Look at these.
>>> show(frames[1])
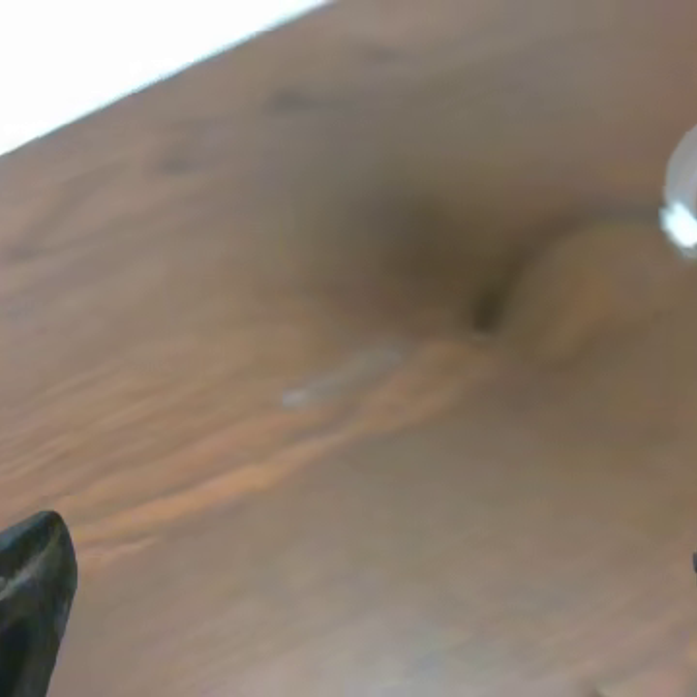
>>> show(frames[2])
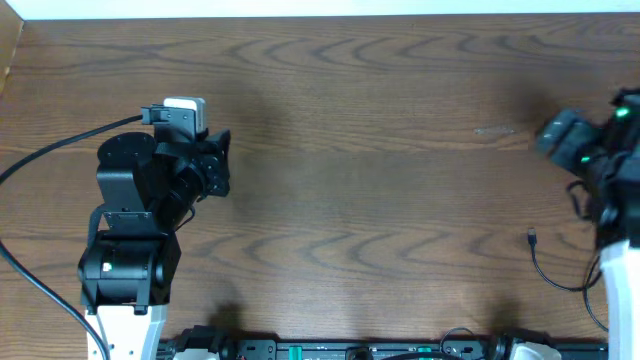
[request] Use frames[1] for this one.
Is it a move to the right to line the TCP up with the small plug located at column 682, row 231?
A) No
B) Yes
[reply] B
